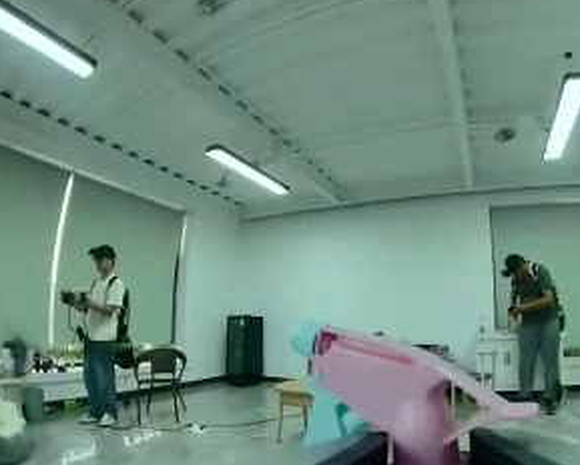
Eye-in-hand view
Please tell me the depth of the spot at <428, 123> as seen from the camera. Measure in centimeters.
280.7 centimeters
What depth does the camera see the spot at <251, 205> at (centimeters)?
562.2 centimeters
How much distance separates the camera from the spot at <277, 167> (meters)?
4.180 meters
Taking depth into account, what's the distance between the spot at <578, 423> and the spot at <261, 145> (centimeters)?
409.9 centimeters
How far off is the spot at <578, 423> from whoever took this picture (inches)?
56.0 inches
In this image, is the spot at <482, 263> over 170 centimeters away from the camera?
yes
